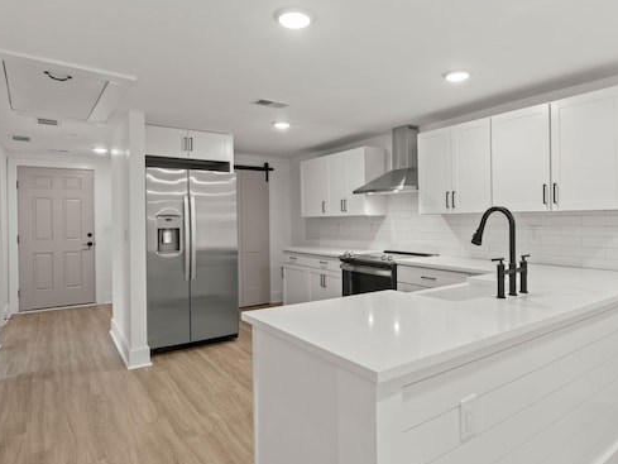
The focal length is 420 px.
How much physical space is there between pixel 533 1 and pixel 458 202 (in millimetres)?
1937

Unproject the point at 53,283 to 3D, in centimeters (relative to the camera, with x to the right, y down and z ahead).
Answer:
(-385, 78, 628)

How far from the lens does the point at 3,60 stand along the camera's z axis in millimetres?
2465

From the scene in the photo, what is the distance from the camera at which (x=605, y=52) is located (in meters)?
2.53

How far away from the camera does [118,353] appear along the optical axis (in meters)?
4.23

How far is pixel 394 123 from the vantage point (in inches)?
170

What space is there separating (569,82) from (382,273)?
84.2 inches

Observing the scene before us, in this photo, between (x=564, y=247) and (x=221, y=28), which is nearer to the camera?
(x=221, y=28)

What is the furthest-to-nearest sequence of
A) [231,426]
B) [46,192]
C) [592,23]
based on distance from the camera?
[46,192]
[231,426]
[592,23]

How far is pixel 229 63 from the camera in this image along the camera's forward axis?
2.66m

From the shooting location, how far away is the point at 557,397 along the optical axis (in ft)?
5.58

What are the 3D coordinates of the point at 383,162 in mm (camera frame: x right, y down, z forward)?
(880, -817, 4923)

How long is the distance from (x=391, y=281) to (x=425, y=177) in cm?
104

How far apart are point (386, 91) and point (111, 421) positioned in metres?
3.09

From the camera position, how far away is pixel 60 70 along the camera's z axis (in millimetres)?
2627

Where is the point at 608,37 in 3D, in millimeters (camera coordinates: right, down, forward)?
(1661, -1078, 2322)

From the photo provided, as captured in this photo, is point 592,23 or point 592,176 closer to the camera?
point 592,23

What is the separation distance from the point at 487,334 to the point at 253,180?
17.2 ft

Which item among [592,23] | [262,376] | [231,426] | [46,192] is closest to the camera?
[262,376]

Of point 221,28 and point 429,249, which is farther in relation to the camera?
point 429,249

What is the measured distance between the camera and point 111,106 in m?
3.44

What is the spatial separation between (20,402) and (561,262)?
4.23 metres

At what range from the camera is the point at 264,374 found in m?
1.60
